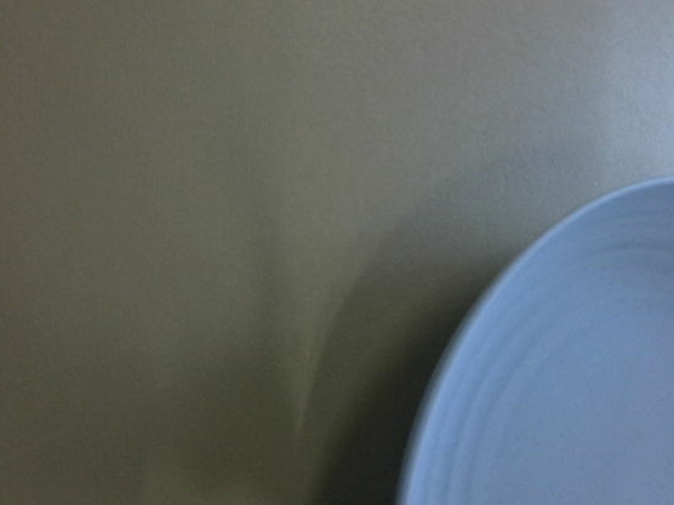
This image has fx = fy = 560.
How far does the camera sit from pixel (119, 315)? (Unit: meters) ~0.150 m
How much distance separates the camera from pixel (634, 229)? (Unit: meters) ~0.187 m
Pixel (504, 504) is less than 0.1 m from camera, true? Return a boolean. false
